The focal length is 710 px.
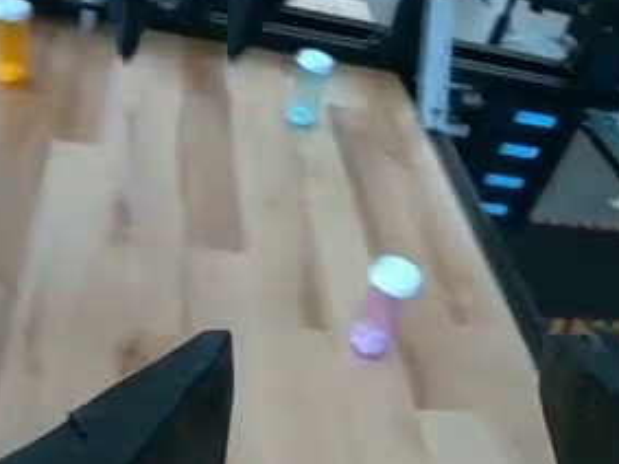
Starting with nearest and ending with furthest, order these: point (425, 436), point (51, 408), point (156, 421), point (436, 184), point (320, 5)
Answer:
point (156, 421) < point (51, 408) < point (425, 436) < point (436, 184) < point (320, 5)

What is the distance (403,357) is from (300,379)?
0.071 m

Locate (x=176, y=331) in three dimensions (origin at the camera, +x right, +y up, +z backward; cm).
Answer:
(-7.5, -5.7, -40.5)

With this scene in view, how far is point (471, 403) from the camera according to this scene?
1.366 ft

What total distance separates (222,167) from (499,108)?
37.2 centimetres

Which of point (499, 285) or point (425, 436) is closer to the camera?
point (425, 436)

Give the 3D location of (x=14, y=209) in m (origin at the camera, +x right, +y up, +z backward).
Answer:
(-0.184, 0.014, -0.448)

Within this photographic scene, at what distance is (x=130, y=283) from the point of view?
42.5 cm

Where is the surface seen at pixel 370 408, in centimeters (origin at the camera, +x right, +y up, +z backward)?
(3.5, -9.9, -39.6)

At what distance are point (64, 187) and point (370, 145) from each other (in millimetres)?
261

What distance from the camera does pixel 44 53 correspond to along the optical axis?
1.965ft

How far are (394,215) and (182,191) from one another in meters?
0.161

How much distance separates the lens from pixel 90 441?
6.9 centimetres

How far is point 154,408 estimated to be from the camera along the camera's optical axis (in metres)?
0.077

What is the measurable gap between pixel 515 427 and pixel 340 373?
10.8 centimetres

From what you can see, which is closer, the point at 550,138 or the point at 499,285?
the point at 499,285

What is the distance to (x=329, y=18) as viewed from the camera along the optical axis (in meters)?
0.747

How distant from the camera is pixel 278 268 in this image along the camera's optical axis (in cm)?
46.6

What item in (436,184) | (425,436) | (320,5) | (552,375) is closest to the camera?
(552,375)

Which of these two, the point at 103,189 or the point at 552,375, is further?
the point at 103,189

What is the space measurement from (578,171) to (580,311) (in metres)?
0.762

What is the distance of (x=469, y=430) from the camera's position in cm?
40.1

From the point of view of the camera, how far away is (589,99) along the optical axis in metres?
0.797
